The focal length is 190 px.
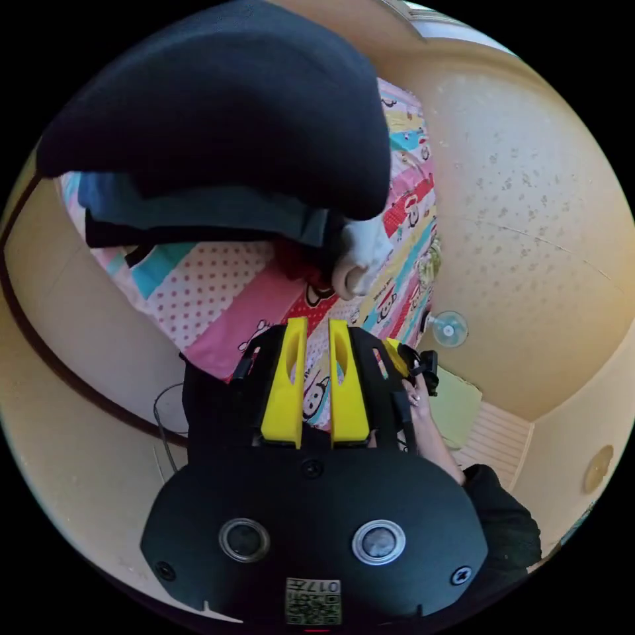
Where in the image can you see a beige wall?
(529, 198)

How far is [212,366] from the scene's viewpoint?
1.128 ft

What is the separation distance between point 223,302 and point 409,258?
1006 millimetres

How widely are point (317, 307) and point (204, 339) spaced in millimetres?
299

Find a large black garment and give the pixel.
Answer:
(218, 99)

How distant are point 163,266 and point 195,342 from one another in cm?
14.6

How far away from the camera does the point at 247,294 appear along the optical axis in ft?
1.119

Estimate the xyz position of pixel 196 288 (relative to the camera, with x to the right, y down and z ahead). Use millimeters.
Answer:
(-208, -60, 267)

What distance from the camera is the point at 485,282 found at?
50.30 inches

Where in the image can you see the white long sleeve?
(360, 260)

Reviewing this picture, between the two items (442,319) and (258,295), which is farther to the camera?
(442,319)

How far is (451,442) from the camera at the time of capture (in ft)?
6.155

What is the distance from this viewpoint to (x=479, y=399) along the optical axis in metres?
2.036

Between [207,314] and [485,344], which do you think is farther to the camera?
[485,344]

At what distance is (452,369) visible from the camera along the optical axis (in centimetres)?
238.5

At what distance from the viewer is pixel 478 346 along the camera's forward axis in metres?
1.782

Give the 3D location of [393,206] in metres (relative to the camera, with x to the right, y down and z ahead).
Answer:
(0.315, -0.503, 0.674)

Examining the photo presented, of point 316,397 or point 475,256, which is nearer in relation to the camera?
point 316,397

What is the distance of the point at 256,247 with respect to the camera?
1.068ft

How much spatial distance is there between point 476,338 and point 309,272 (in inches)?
92.50
